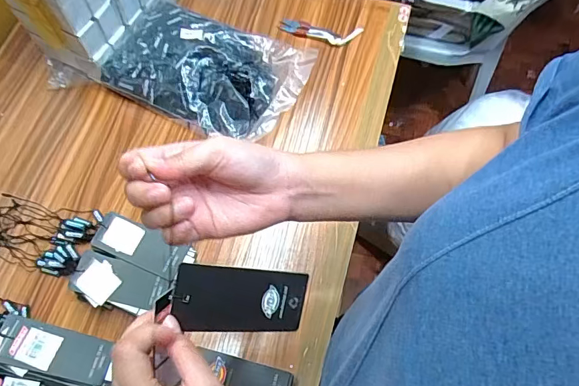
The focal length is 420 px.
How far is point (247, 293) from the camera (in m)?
0.31
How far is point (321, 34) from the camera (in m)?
0.66
